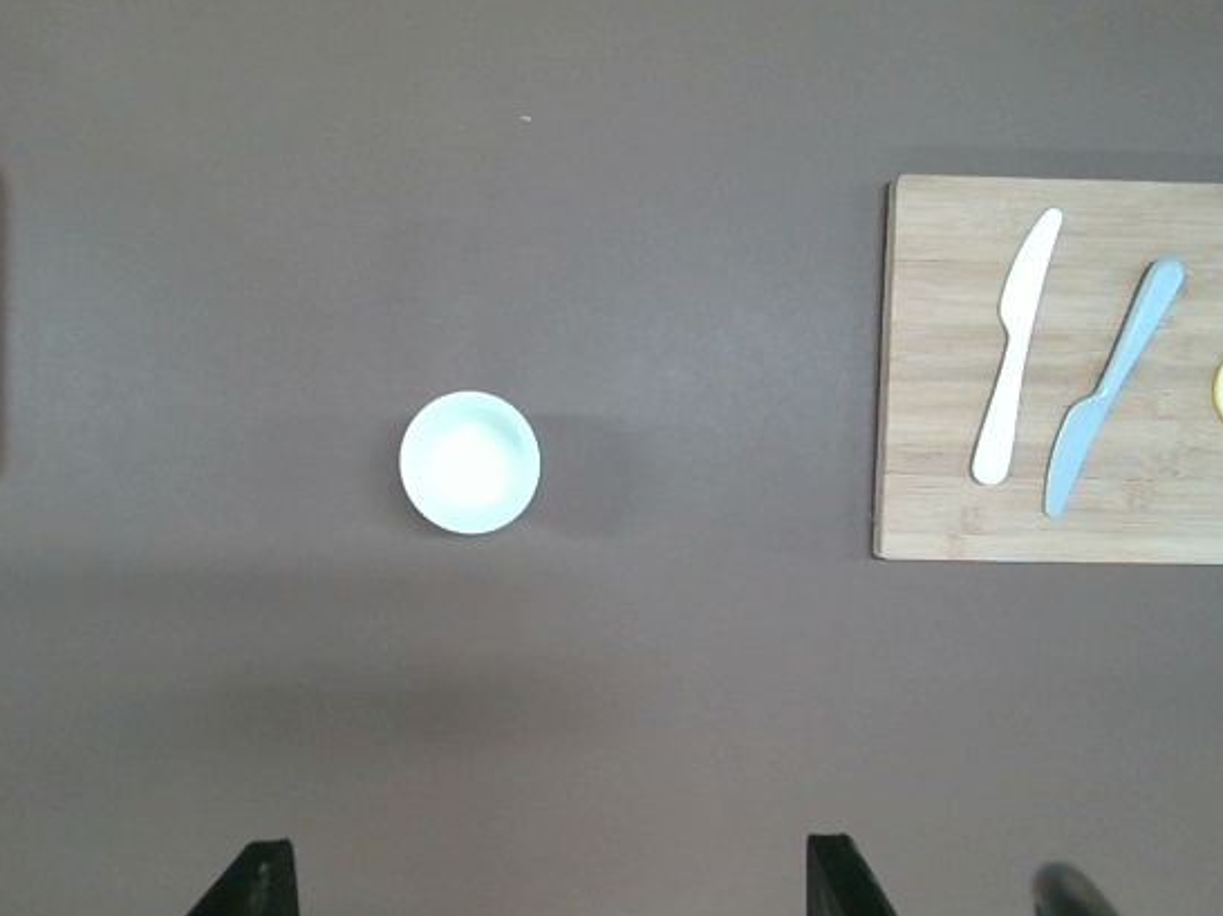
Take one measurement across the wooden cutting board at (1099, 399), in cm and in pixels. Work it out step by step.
Actual size ≈ 23.7 cm
Endpoints: (1096, 560), (1104, 182)
Size in pixels = √((1104 − 1096)² + (560 − 182)²) = 378 px
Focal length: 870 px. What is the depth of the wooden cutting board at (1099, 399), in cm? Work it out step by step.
Distance from the camera = focal length × actual size / size in pixels = 870 × 23.7 / 378 = 54.5 cm
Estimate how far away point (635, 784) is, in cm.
57.3
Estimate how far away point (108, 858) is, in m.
0.566
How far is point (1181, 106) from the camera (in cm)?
54.3
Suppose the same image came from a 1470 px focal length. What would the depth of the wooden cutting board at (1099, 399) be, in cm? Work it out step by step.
Distance from the camera = focal length × actual size / size in pixels = 1470 × 23.7 / 378 = 92.2 cm
